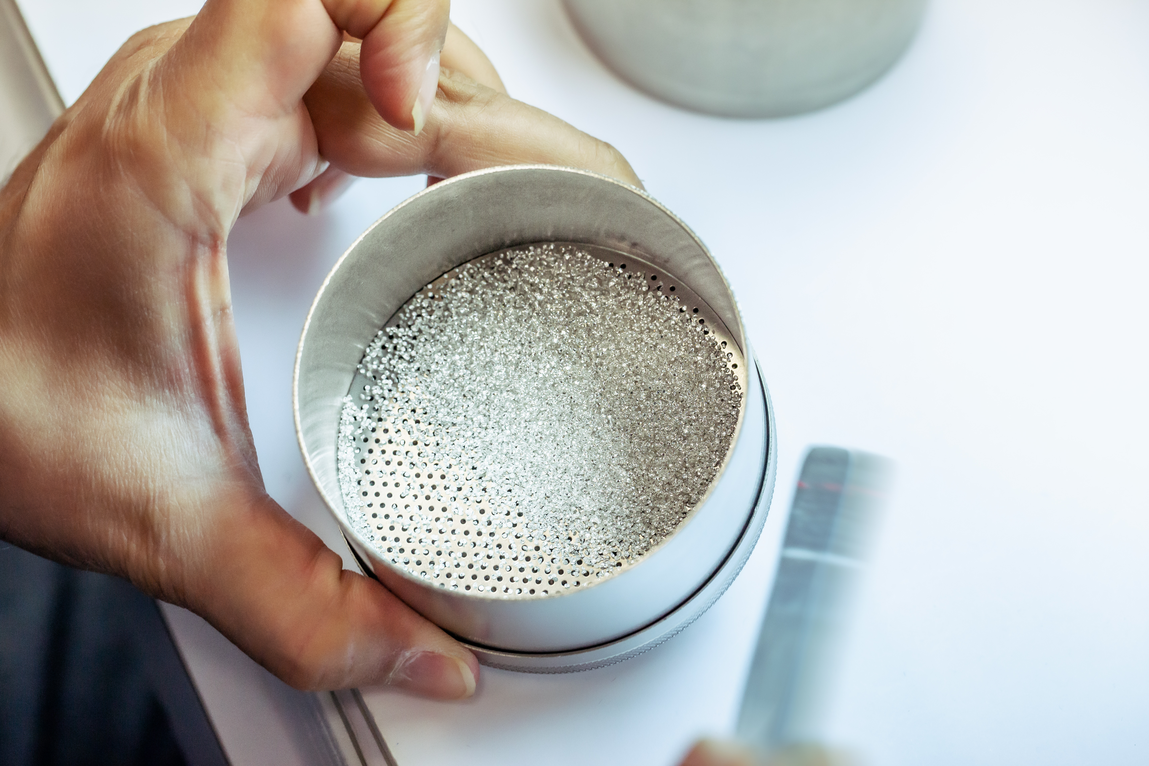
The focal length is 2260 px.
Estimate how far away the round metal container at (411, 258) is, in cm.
35.7
